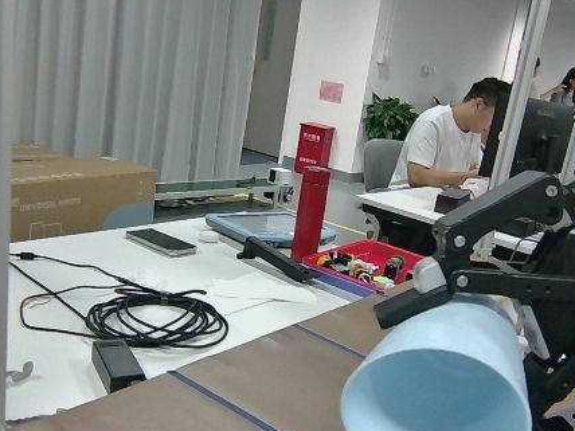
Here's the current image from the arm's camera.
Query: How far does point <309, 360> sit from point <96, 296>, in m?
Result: 0.459
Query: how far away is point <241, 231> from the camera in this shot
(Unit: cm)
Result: 157.9
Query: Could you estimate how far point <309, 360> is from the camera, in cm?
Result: 89.0
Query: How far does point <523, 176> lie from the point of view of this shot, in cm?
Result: 33.6
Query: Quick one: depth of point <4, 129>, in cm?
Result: 49.5
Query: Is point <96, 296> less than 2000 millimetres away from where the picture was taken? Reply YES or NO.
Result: YES
